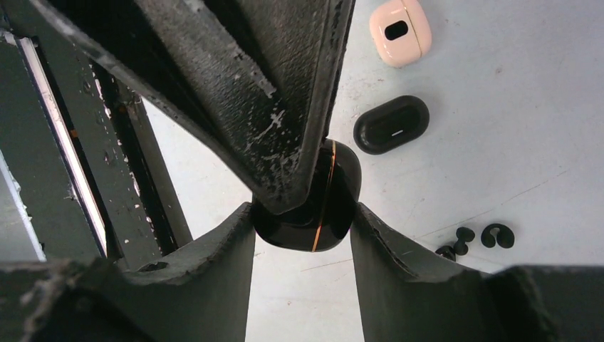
- distance camera to the table located at (513, 128): 27.4 cm
- distance camera to the closed black case located at (335, 203): 12.5 cm
- distance camera to the spot at pixel (119, 263): 30.8 cm
- distance camera to the spot at pixel (412, 91): 27.6 cm
- distance camera to the spot at pixel (105, 122): 29.5 cm
- distance camera to the spot at pixel (420, 209): 28.7 cm
